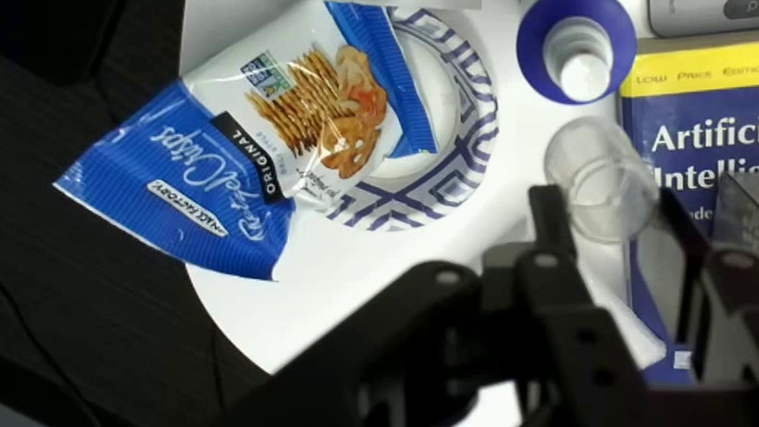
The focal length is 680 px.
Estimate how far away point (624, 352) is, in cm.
9.4
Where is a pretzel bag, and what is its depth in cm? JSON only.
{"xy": [276, 125], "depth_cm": 37.4}
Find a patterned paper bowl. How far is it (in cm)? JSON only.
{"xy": [400, 199], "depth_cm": 44.8}
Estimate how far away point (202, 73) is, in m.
0.344
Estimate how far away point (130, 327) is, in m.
1.504
